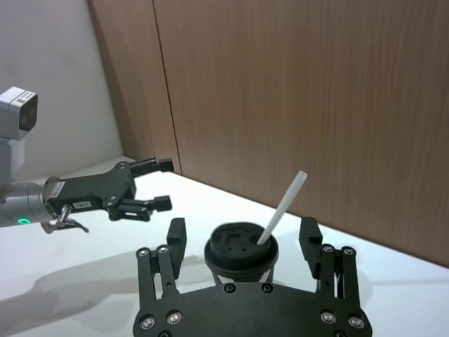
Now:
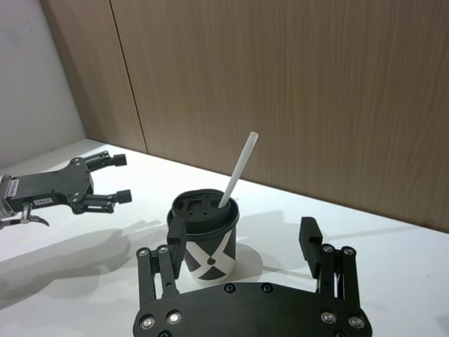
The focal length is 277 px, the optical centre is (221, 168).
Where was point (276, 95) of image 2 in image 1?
[320, 130]
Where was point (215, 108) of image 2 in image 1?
[254, 137]
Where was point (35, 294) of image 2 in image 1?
[73, 312]
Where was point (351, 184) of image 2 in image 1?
[396, 226]
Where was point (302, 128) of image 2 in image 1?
[345, 164]
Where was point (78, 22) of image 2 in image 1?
[127, 50]
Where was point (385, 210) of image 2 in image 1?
[436, 256]
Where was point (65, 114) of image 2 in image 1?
[106, 131]
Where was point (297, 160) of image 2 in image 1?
[338, 195]
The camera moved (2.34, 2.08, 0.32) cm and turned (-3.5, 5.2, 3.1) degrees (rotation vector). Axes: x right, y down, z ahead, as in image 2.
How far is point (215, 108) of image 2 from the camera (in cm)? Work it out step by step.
Same point in image 1: (254, 137)
Lens distortion: small
Without the rotation = (254, 137) rotated by (3.5, -5.2, -3.1) degrees = (227, 119)
Disparity in x = 227 - 215 = 12 px
Pixels from centre = 227 - 221 = 6 px
Depth = (focal length * move right - pixels from centre * move ahead) / disparity = (277 * 2.34 - 6 * 0.32) / 12 = (648.18 - 1.92) / 12 = 646.26 / 12 = 53.9 cm
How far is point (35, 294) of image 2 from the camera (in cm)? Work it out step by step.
Same point in image 1: (73, 312)
Lens distortion: small
Without the rotation = (73, 312) rotated by (3.5, -5.2, -3.1) degrees = (52, 307)
Disparity in x = 52 - 35 = 17 px
Pixels from centre = 52 - 221 = -169 px
Depth = (focal length * move right - pixels from centre * move ahead) / disparity = (277 * 2.34 - (-169) * 0.32) / 17 = (648.18 - (-54.08)) / 17 = 702.26 / 17 = 41.3 cm
